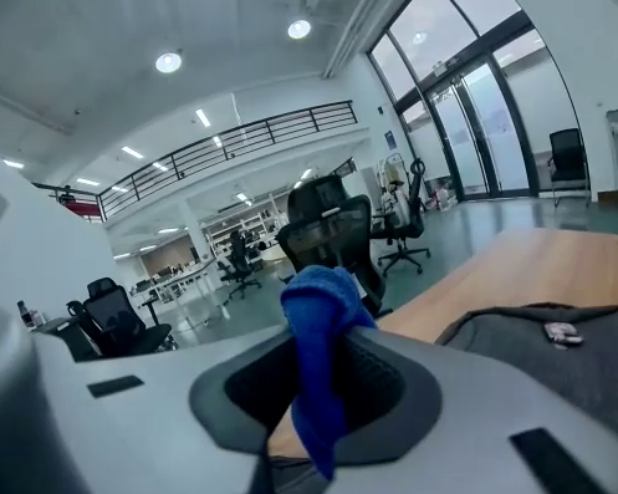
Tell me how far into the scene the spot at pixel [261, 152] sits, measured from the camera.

About 4.22 m

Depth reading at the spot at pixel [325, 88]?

About 4.58 m

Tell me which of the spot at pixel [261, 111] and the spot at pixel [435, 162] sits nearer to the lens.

The spot at pixel [435, 162]

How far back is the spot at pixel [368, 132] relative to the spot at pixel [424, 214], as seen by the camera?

About 1.14 m

